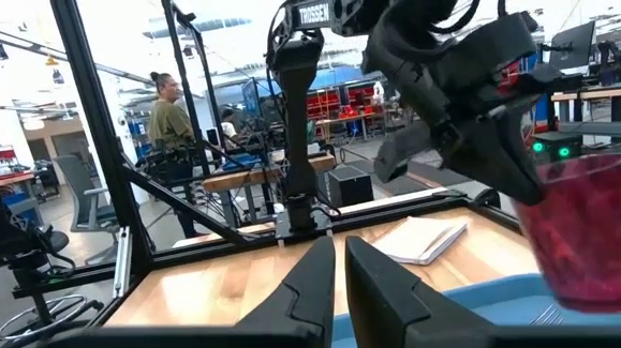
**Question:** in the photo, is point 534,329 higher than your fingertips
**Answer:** no

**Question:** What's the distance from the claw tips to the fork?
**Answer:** 38.4 cm

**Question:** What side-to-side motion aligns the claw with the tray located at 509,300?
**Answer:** right by 22.6 cm

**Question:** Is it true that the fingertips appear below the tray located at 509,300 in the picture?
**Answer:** no

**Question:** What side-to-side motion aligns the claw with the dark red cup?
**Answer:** right by 19.2 cm

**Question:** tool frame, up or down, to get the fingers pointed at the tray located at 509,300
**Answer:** down

